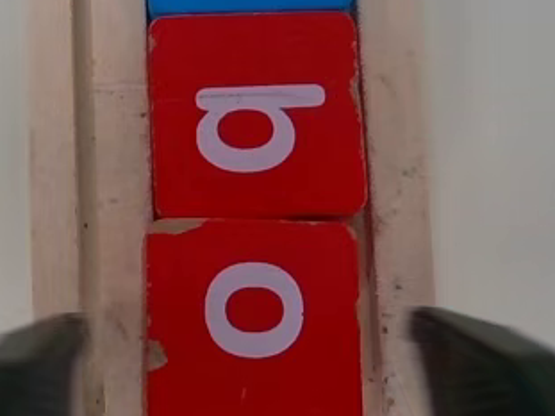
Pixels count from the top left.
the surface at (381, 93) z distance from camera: 11.4 cm.
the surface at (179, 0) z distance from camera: 10.7 cm.
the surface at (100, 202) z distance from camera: 10.6 cm.
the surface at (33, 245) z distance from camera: 10.4 cm.
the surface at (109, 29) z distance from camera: 11.0 cm.
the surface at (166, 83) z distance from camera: 10.5 cm.
